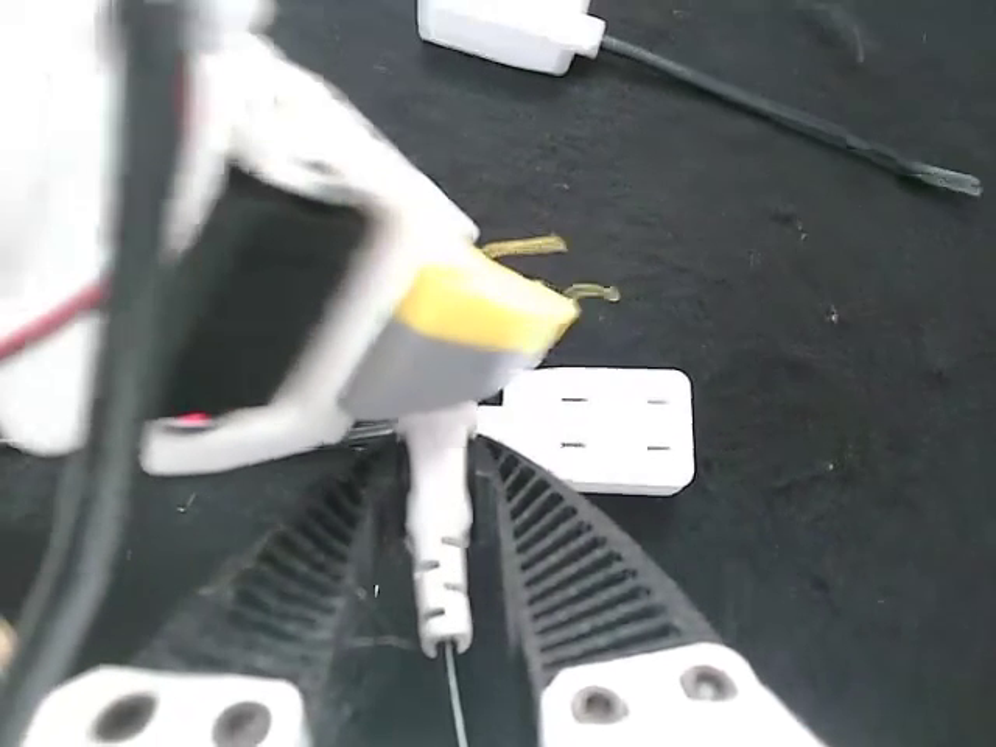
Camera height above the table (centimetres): 20
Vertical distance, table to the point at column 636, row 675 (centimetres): 11
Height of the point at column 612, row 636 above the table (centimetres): 11
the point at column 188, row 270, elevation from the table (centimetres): 12
